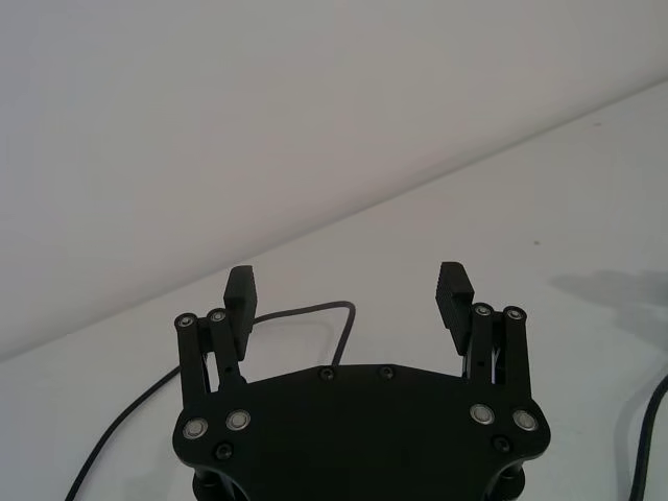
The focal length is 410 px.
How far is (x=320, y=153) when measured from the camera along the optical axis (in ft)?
1.535

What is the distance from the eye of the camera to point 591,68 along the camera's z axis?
609 mm

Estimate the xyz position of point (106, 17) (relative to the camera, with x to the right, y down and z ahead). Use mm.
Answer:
(-187, -194, 336)

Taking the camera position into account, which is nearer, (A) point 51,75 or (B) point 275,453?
(B) point 275,453

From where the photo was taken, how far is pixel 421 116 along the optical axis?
0.515 meters

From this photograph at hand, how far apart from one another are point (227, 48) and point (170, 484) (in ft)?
1.216

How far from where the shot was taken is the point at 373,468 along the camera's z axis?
0.291ft

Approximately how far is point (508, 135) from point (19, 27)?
57.3 centimetres

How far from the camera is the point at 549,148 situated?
0.539 meters

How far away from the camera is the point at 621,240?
0.362 meters

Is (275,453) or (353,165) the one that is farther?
(353,165)

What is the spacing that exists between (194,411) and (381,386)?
0.048m

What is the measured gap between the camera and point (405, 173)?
0.533m

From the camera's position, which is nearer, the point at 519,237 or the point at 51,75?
the point at 51,75

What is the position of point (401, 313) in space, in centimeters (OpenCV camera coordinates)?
(6.1, 5.5, 36.8)

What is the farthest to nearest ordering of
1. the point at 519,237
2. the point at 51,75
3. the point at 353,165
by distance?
the point at 353,165
the point at 519,237
the point at 51,75

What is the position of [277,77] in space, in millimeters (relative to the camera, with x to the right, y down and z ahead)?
(-57, -177, 416)

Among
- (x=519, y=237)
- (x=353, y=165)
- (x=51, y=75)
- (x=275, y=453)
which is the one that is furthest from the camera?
(x=353, y=165)

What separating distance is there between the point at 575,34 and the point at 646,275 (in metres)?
0.414

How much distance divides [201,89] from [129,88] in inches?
2.46

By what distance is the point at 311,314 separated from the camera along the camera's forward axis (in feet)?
1.291

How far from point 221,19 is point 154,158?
0.142 m

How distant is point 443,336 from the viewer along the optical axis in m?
0.338
